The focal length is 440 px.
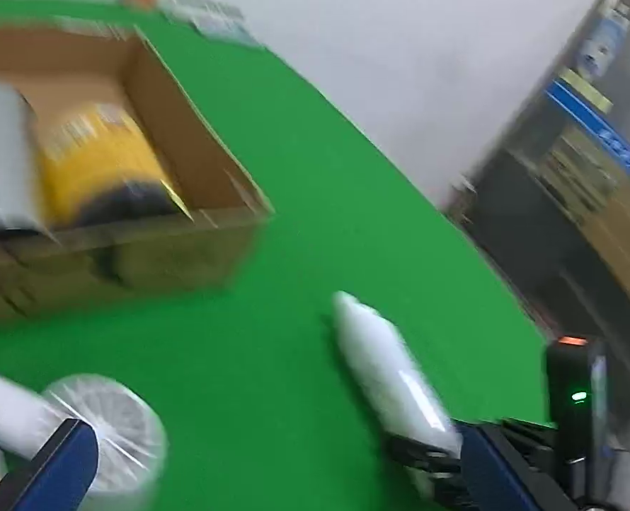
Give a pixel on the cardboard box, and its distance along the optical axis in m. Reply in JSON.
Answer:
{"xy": [169, 259], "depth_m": 0.268}

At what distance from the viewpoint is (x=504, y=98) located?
194.4cm

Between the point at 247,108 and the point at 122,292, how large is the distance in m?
0.420

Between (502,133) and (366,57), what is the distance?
120.8 cm

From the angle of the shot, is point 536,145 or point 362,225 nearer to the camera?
point 362,225

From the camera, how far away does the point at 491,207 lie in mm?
2365

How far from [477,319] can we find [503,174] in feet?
6.774

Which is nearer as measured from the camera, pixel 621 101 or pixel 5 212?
pixel 5 212

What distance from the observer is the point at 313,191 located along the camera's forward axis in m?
0.516

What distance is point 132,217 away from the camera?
237mm

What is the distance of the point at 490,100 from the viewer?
1.900 m

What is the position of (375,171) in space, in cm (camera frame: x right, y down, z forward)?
(9.3, -12.9, 65.8)

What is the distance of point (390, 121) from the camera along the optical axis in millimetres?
1667

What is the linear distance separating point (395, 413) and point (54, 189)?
10.68 inches

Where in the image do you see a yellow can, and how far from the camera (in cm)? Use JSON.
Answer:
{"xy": [105, 167], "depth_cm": 23.6}

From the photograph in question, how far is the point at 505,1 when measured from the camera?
1407 mm

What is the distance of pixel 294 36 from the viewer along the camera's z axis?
1.150 m

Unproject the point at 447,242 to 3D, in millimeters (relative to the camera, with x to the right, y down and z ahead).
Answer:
(189, -21, 608)

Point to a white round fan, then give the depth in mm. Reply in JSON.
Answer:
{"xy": [112, 442], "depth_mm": 155}

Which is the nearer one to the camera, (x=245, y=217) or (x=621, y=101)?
(x=245, y=217)
